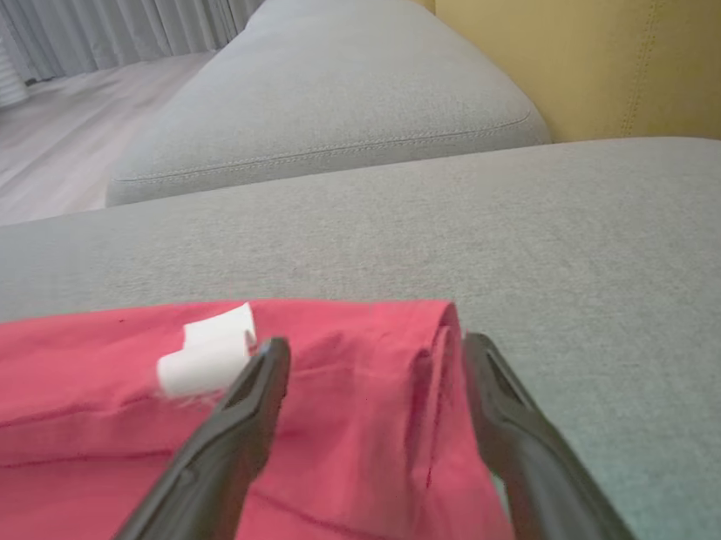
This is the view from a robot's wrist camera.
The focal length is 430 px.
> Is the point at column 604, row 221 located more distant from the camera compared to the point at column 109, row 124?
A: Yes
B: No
B: No
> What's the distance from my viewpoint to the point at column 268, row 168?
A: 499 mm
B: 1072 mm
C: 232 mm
A: 499 mm
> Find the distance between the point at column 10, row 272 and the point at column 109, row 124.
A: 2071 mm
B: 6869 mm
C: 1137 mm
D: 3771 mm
A: 2071 mm
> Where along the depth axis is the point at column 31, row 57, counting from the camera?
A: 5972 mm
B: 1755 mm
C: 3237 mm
C: 3237 mm
